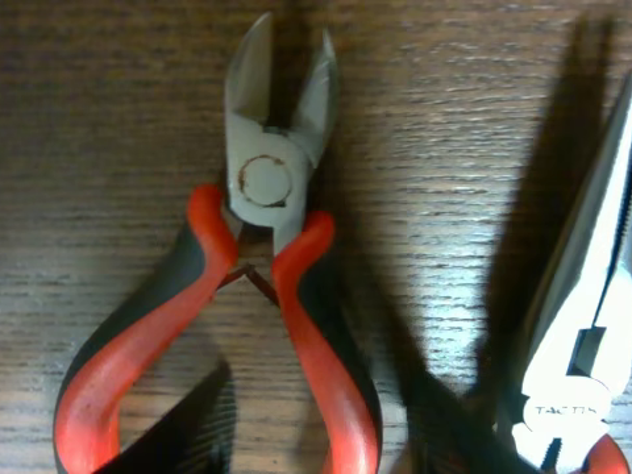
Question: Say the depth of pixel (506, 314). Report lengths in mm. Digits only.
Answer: 88

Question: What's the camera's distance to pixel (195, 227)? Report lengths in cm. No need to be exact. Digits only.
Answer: 7

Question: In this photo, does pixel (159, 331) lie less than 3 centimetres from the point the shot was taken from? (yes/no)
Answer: no

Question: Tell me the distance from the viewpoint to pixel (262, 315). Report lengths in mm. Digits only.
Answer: 89

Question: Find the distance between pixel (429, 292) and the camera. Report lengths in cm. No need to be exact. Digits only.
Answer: 9

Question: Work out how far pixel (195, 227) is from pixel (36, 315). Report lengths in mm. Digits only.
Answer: 48

